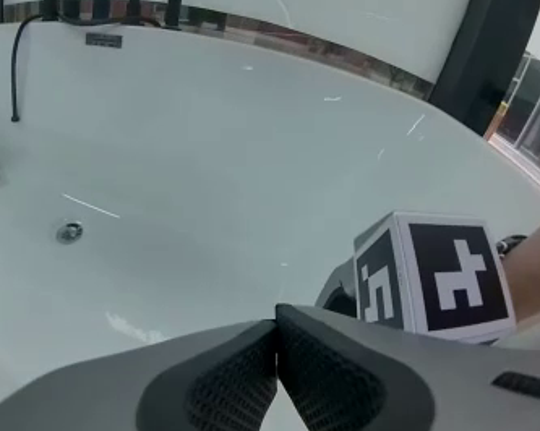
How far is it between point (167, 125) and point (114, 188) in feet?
0.740

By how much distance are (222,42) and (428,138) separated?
0.465 m

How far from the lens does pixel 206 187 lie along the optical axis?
530 millimetres

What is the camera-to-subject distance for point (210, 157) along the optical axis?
0.505m

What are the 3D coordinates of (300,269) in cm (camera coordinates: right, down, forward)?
(6.9, 12.3, 54.6)

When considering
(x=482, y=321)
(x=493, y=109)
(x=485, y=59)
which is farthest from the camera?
(x=493, y=109)

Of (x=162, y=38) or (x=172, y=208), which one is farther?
(x=172, y=208)

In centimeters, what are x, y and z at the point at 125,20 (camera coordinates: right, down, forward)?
(-31.4, -40.9, 38.4)

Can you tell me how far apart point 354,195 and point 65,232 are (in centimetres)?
68.3

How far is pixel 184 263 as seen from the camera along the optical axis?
1.727ft

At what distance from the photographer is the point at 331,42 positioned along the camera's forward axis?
0.497 m

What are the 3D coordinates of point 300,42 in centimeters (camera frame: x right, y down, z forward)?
(7.4, -42.1, 50.9)

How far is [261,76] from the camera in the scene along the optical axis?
417mm

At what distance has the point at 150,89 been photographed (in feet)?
1.471

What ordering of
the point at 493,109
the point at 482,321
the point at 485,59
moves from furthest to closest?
the point at 493,109 > the point at 485,59 > the point at 482,321

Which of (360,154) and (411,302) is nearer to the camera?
(411,302)

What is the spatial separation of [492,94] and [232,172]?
66.6 cm

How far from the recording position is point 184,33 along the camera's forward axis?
406 millimetres

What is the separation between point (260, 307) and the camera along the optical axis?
0.491 m

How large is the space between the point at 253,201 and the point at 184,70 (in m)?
0.311

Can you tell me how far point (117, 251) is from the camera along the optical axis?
50.6 centimetres

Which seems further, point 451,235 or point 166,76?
point 166,76

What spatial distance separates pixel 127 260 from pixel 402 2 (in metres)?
0.868
